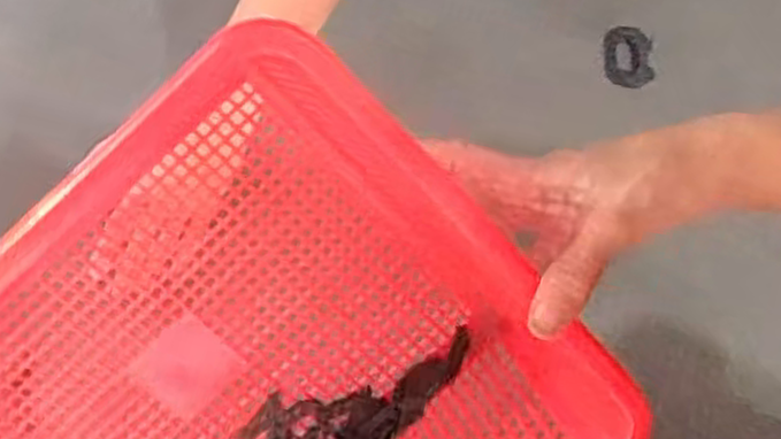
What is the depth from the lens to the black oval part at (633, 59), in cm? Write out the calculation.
Opposite edges: (628, 26), (628, 88)
Real size across the line of sight ≈ 5.7 cm
Size in pixels = 88 − 26 = 62 px
Focal length ≈ 880 px
Distance from the camera = focal length × real size / size in pixels = 880 × 5.7 / 62 = 80.9 cm
